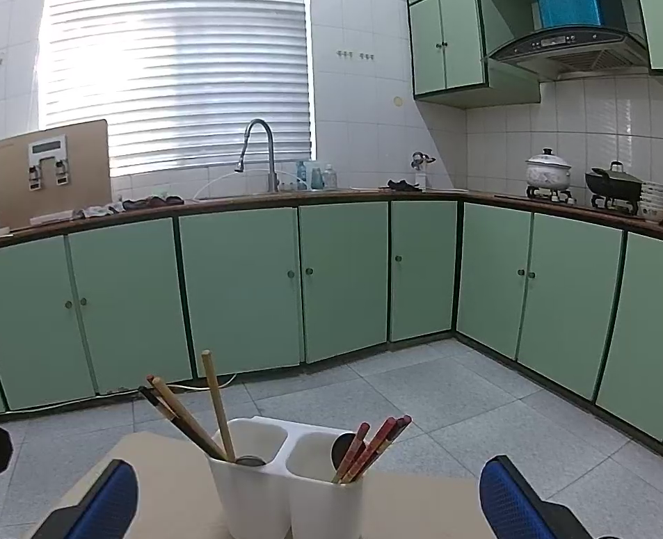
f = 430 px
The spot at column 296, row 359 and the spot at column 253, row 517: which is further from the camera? spot at column 296, row 359
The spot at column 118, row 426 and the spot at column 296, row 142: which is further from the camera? spot at column 296, row 142
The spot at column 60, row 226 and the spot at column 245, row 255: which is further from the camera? spot at column 245, row 255
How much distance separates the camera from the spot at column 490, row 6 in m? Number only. 1.83
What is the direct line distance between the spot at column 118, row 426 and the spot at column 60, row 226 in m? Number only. 0.79
